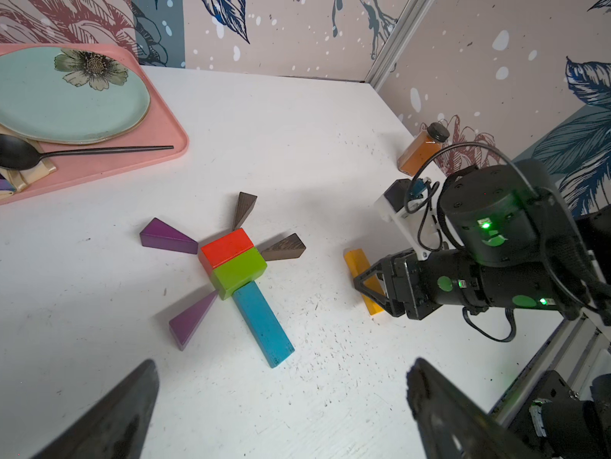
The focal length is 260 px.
[request] Along the viewing direction, how far away is the plate at (48, 99)?
a: 459 millimetres
b: 325 millimetres
c: 651 millimetres
[reply] b
[request] I want to know how far the pinwheel at (232, 262) is from the camera.
a: 435 millimetres
b: 300 millimetres
[reply] b
[request] Length of the straight line joining the plate at (48, 99) and the yellow bar at (358, 262)?
a: 495 millimetres
b: 1009 millimetres
c: 242 millimetres
[reply] a
[request] Point (168, 183) vs point (195, 298): is the first one farther from the camera?
a: Yes
b: No
[reply] a
[request] Not the pixel distance, the real one: how far is the pinwheel at (232, 262) from the pink tray at (172, 131)?
a: 528 millimetres
b: 113 millimetres
c: 244 millimetres
[reply] c
[request] How distant is point (444, 417) from point (103, 437)?
a: 27 millimetres
b: 14 millimetres
c: 96 millimetres
d: 50 millimetres
[reply] c
[request] How far does point (103, 437) lie from the point of view of this shot?
a: 64 millimetres
b: 148 millimetres
c: 42 millimetres
d: 97 millimetres
[reply] a
[request] In terms of distance to the camera, which is greater: point (220, 49) or the yellow bar at (358, 262)?
a: the yellow bar at (358, 262)
b: point (220, 49)
[reply] b
